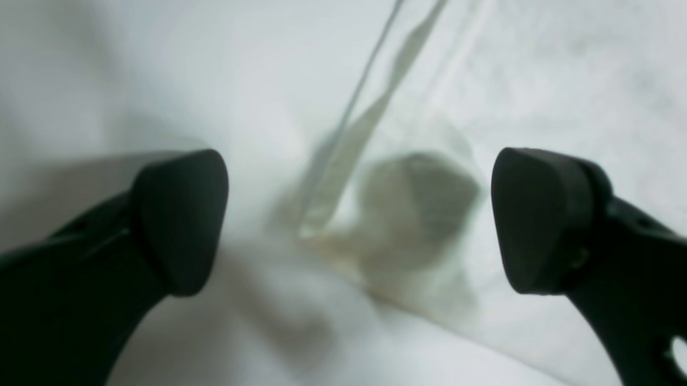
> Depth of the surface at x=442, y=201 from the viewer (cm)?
Roughly 12.5 centimeters.
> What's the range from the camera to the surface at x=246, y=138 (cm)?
Roughly 12.3 centimeters.
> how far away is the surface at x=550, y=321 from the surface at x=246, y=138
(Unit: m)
Roughly 0.132 meters.
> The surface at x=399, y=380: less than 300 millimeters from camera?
Yep.
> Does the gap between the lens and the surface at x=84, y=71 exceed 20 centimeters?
Nope.
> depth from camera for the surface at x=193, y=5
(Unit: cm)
Roughly 12.1 centimeters.
